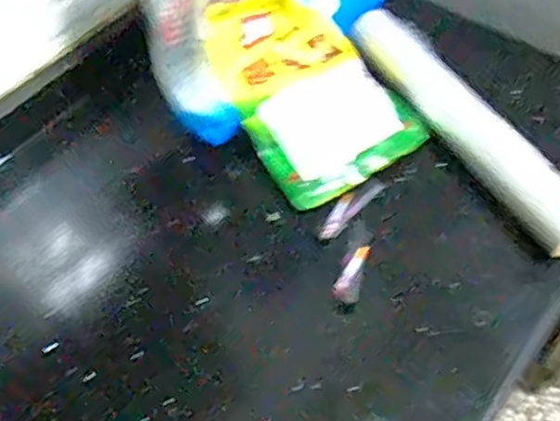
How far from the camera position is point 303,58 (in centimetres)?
61.4

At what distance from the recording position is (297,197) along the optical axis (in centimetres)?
55.8

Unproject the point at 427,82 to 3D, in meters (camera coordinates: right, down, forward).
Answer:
(0.138, -0.120, 0.599)

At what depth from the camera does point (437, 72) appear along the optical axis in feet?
1.971

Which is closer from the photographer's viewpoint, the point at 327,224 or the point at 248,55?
the point at 327,224

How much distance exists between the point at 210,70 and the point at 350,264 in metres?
0.210

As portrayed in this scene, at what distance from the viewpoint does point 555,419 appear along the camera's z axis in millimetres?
1213

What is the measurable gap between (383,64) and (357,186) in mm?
143

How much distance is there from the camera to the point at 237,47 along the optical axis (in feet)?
1.956

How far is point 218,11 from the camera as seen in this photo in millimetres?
570

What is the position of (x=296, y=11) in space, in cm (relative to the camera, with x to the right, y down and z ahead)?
(1.6, -19.1, 61.9)

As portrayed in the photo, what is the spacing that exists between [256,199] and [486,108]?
220 millimetres

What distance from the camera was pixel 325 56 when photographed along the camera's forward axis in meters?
0.620

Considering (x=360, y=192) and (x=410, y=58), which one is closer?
(x=360, y=192)

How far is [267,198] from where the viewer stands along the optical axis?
1.872 feet

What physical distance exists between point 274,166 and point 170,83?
0.381 ft

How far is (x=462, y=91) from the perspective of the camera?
58.3 centimetres

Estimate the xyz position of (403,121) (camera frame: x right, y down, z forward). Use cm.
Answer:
(11.6, -8.4, 59.8)

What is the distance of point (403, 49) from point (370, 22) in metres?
0.045

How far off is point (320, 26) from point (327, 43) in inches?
0.73
